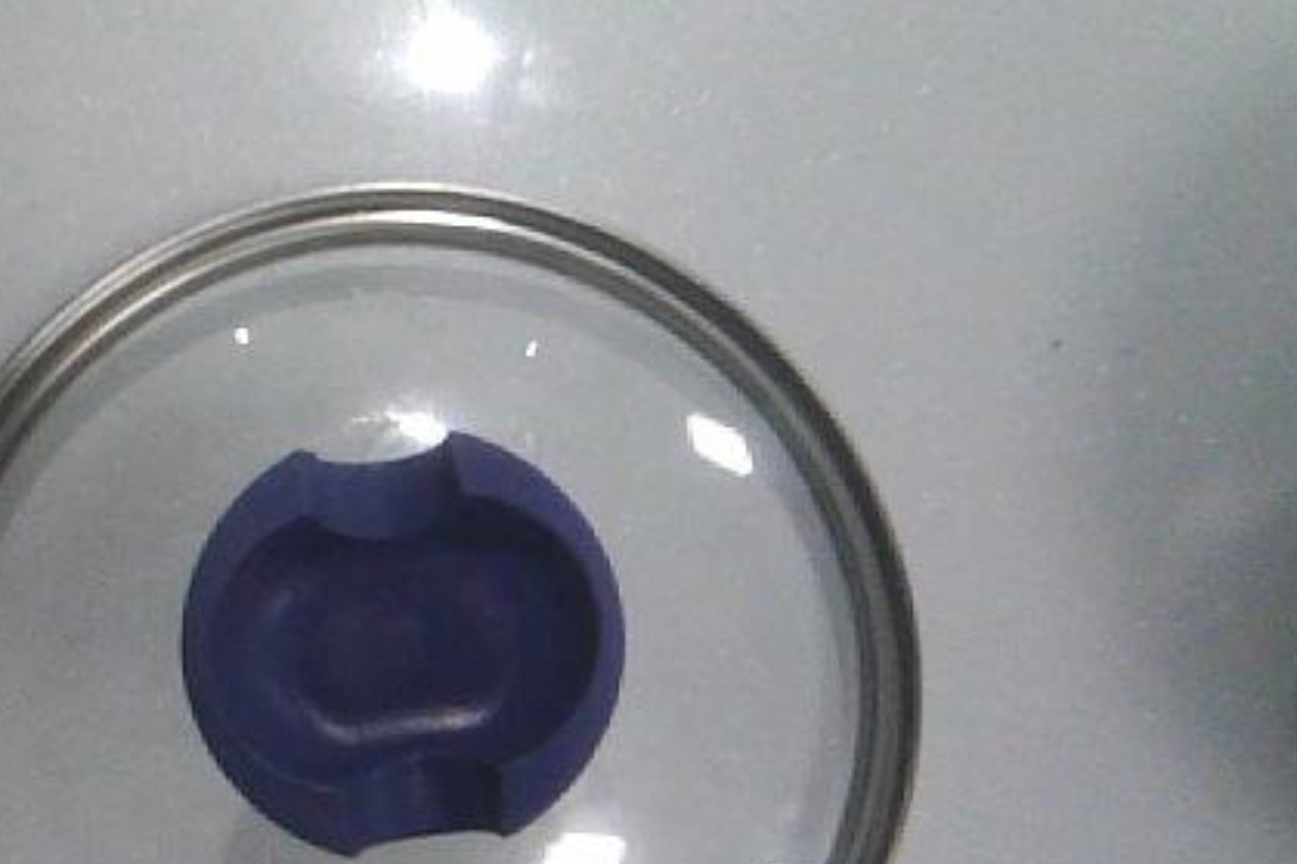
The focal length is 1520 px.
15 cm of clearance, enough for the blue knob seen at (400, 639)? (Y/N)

Y

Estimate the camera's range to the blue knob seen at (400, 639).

approx. 21.4 cm

